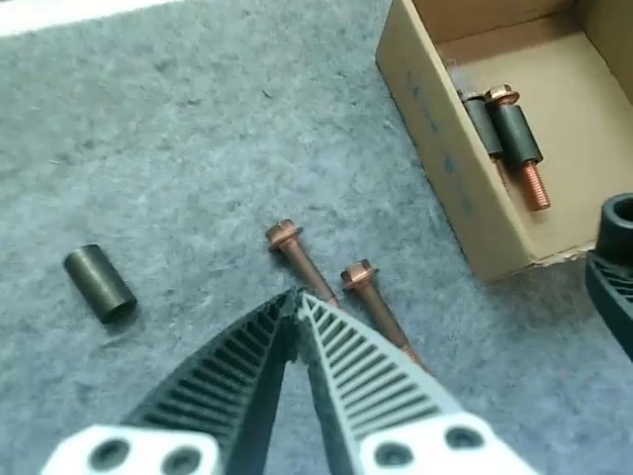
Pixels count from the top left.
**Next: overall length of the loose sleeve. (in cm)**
3.8 cm.

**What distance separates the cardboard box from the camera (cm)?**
22.9 cm.

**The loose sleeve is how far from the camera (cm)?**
20.0 cm.

